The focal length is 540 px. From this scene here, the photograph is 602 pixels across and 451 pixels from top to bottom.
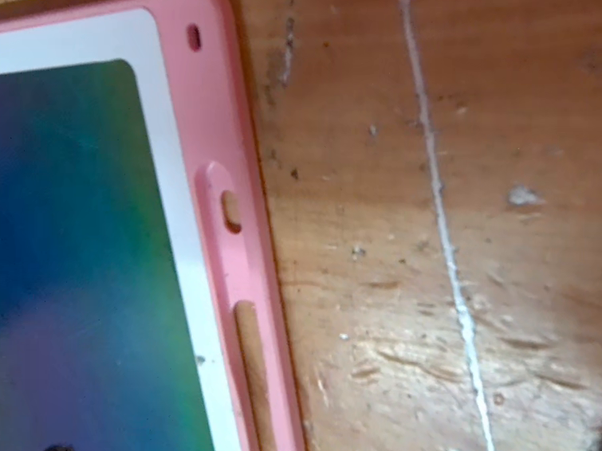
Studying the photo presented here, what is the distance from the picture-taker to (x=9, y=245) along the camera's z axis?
0.164 meters

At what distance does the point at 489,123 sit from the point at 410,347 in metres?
0.046

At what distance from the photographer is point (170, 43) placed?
0.108m

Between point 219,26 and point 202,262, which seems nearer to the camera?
point 219,26

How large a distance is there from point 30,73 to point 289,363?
90mm

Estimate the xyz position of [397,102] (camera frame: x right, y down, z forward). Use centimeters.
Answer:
(1.7, -2.0, 9.2)

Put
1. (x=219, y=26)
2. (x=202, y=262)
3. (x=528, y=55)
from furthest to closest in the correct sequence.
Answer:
1. (x=202, y=262)
2. (x=219, y=26)
3. (x=528, y=55)

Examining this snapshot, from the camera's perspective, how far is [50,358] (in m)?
0.174

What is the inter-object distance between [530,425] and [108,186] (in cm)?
10.5

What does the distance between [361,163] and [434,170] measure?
1.4 cm

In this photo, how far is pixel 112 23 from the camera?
0.114 m

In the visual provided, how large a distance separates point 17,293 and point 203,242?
0.263 ft

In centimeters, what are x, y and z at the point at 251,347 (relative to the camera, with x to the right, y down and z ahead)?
(-1.1, 2.6, 13.2)

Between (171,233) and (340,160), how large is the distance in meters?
0.048

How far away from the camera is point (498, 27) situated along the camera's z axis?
79mm

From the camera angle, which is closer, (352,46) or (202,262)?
(352,46)

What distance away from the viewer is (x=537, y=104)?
3.16 inches

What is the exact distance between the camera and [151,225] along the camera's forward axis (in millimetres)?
130

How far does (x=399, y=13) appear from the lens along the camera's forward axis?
8.6 cm

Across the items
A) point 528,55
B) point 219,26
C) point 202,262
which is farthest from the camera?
point 202,262

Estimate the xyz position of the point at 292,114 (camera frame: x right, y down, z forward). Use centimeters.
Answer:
(-0.1, -2.1, 10.4)

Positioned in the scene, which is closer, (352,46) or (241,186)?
(352,46)

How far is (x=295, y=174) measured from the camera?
0.108 m
